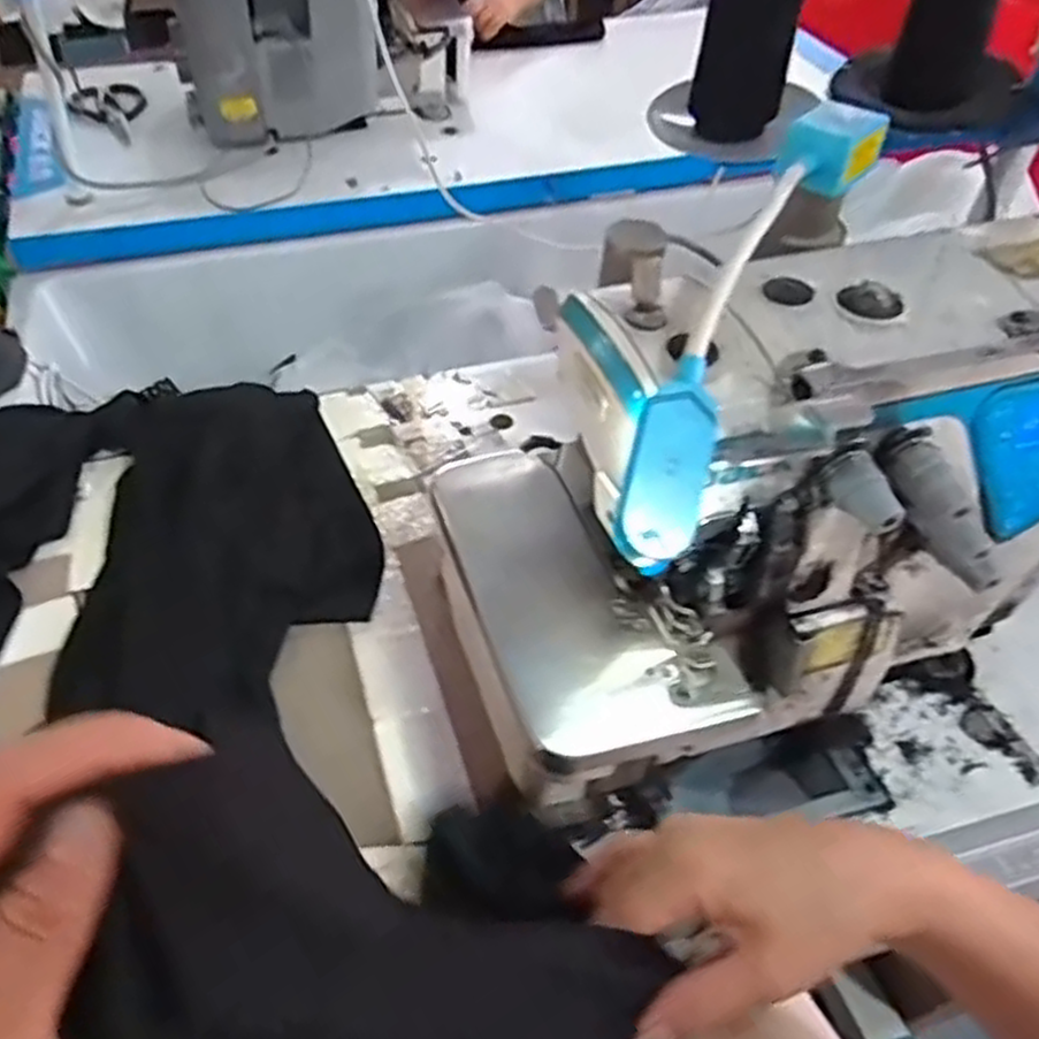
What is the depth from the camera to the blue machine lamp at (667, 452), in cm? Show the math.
Edges: (693, 356), (643, 574)
Actual size across the view ~ 9.2 cm
Apparent size = sqrt((693 - 643)**2 + (574 - 356)**2) = 224 px
Focal length ~ 850 px
Depth = focal length * actual size / apparent size = 850 * 9.2 / 224 = 34.9 cm
